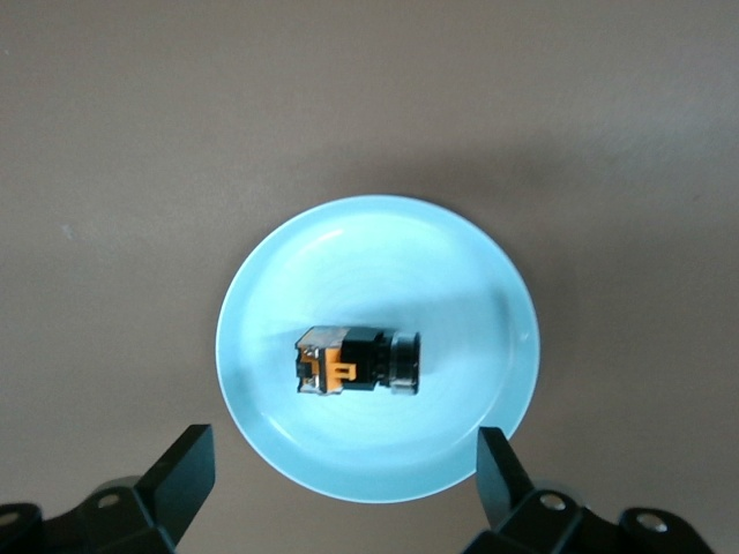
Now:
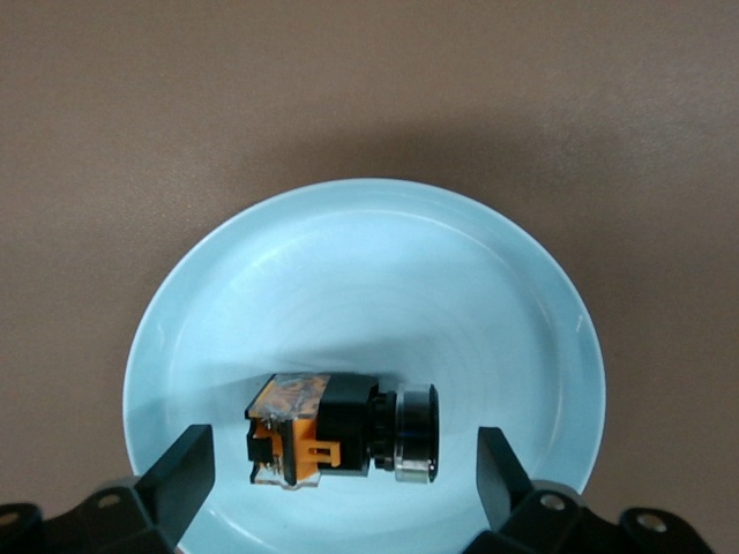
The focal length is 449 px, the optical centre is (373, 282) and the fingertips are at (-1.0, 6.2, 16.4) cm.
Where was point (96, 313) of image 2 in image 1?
[197, 284]
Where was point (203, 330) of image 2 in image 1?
[267, 296]
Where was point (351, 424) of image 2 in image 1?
[362, 354]
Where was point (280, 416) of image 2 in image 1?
[317, 347]
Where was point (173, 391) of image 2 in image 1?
[247, 338]
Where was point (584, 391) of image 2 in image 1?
[525, 344]
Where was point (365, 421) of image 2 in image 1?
[372, 352]
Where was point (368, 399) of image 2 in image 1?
[374, 339]
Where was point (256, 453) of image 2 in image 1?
[302, 372]
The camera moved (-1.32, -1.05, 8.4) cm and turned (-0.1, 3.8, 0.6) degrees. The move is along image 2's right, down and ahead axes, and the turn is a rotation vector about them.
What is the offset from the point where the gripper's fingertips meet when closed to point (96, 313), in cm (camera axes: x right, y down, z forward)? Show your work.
In image 1: (197, 284)
Lens distortion: small
Corrected for the turn = (197, 284) rotated by (0.1, -3.8, -0.6) degrees = (162, 285)
Disparity in x = 162 - 96 = 66 px
Pixels from centre = 162 - 373 = -211 px
Depth = (focal length · move right - pixels from centre · move ahead) / disparity = (449 · (-1.32) - (-211) · 8.4) / 66 = (-592.68 - (-1772.4)) / 66 = 1179.72 / 66 = 17.9 cm
Right of the camera ≈ -11.2 cm
Down from the camera ≈ 1.3 cm
From the fingertips = (right, down, depth) - fingertips = (-11.2, 1.3, 17.9) - (-1.0, 6.2, 16.4) = (-10.2, -4.9, 1.5) cm
If I closed now, would that point be between the fingertips? no
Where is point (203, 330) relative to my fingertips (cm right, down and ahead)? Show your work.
In image 1: (267, 296)
Lens distortion: small
Corrected for the turn = (267, 296) rotated by (0.1, -3.8, -0.6) degrees = (235, 297)
Disparity in y = 297 - 330 = -33 px
Pixels from centre = 297 - 282 = 15 px
Depth = (focal length · move down - pixels from centre · move ahead) / disparity = (449 · (-1.05) - 15 · 8.4) / (-33) = (-471.45 - 126) / (-33) = -597.45 / (-33) = 18.1 cm
Right of the camera = (x - centre x) · depth / focal length = (203 - 373) · 18.1 / 449 = -6.9 cm
Down from the camera = (y - centre y) · depth / focal length = (330 - 282) · 18.1 / 449 = 1.9 cm
From the fingertips = (right, down, depth) - fingertips = (-6.9, 1.9, 18.1) - (-1.0, 6.2, 16.4) = (-5.9, -4.3, 1.7) cm
If I closed now, would that point be between the fingertips? no
